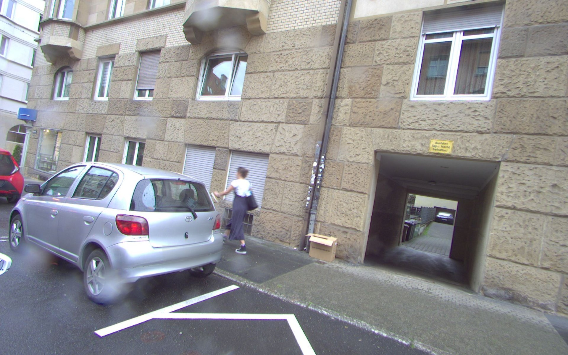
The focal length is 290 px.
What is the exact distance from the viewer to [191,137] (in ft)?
29.8

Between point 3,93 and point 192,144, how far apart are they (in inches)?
1133

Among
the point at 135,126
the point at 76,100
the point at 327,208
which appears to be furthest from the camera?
the point at 76,100

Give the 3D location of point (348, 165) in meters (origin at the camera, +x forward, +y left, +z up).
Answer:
(6.46, -1.39, 0.43)

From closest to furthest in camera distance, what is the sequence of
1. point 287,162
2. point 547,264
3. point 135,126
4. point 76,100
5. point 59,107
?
point 547,264, point 287,162, point 135,126, point 76,100, point 59,107

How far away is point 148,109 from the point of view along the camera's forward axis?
405 inches

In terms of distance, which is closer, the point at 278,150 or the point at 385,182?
the point at 278,150

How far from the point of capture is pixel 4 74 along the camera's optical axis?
25875 millimetres

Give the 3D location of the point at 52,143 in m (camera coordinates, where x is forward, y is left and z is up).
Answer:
(15.27, 12.17, 2.14)

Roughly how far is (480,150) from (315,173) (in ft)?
10.4

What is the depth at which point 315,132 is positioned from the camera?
6.94 m

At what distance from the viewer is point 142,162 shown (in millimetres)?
10153

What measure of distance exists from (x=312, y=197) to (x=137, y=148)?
24.4 feet

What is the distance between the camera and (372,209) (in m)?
6.69

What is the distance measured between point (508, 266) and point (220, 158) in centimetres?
692

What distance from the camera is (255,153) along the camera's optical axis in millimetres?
7957

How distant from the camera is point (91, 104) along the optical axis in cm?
1237

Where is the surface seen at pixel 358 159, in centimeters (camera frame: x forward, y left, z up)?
(635, -158, 54)

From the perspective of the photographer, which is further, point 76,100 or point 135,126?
point 76,100

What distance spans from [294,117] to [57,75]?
46.9 feet

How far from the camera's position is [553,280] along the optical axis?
15.1 ft

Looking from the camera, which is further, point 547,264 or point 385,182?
point 385,182

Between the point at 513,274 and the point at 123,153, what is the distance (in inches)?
472
